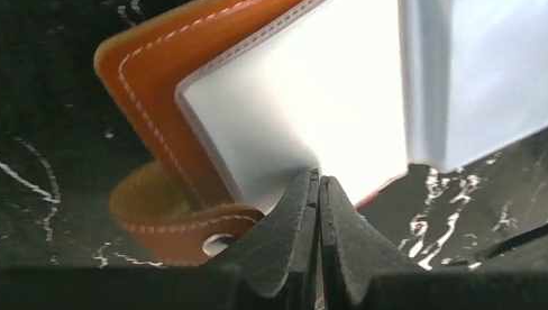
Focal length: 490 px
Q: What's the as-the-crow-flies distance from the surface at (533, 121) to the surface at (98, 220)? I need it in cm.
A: 15.0 cm.
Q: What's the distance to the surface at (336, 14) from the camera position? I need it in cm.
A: 11.3 cm.
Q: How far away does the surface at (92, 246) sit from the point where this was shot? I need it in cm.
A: 15.7 cm.
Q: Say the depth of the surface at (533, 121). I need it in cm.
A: 16.7 cm.
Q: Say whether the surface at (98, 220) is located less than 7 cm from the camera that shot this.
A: No.
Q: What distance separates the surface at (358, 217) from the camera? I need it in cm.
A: 10.5 cm.
